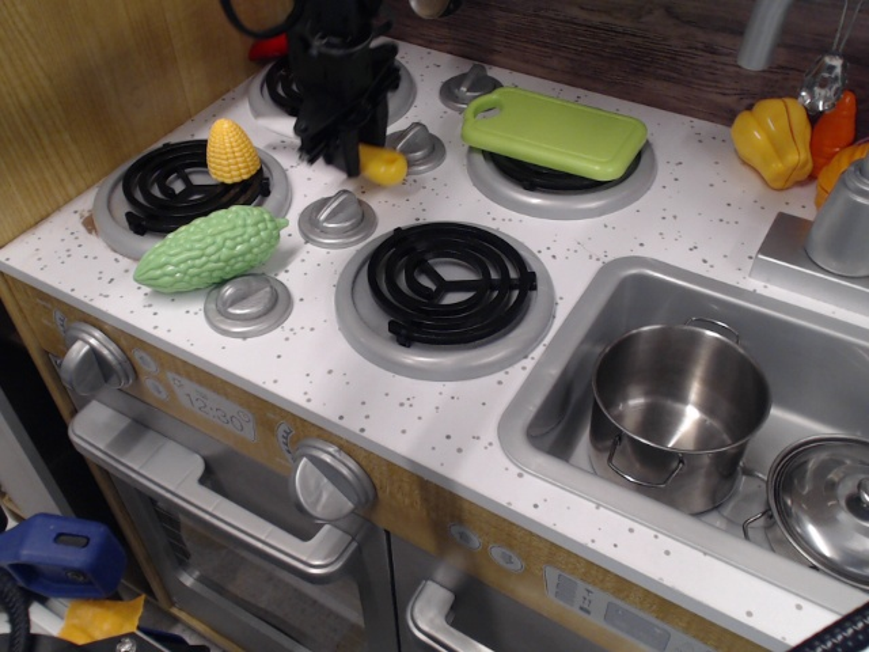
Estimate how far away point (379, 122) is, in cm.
56.9
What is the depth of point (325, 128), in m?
0.535
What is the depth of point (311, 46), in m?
0.494
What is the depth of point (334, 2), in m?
0.465
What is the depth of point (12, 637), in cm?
25.6
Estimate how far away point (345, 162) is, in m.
0.557
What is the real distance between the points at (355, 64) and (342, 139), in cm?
4.9
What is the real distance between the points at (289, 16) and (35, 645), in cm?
38.1
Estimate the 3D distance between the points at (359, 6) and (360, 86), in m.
0.061
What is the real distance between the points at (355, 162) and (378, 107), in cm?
4.0
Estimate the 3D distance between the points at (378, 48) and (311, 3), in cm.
8.7
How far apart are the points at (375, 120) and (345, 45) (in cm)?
8.6
